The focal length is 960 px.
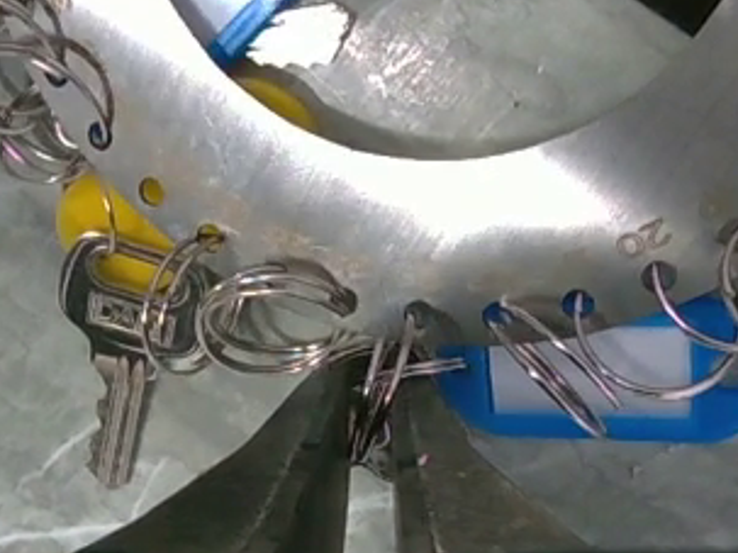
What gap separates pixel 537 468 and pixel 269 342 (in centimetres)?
4.8

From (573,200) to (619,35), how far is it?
2.3 centimetres

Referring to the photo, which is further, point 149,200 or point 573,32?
point 149,200

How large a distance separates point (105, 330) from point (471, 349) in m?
0.064

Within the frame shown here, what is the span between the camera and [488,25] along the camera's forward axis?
0.130m

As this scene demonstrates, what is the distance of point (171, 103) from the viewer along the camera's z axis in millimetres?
143

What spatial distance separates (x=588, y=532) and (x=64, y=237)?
97mm

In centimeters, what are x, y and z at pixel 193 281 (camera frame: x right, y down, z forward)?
(-2.8, 0.1, 15.3)

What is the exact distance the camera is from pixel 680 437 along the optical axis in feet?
0.452

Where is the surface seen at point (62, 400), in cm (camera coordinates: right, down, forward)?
(-5.6, 2.3, 17.9)

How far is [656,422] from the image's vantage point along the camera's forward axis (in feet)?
0.452

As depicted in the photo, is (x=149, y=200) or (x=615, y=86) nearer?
(x=615, y=86)

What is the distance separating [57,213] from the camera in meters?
0.164

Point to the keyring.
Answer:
(407, 213)

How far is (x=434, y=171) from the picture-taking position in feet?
0.441

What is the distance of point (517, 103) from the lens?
133 millimetres

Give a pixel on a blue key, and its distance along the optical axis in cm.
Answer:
(712, 383), 13.3 cm

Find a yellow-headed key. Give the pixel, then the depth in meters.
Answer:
[103,220], 0.153 meters

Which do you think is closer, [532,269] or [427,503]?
[427,503]

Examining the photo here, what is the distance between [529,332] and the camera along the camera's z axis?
0.136 m
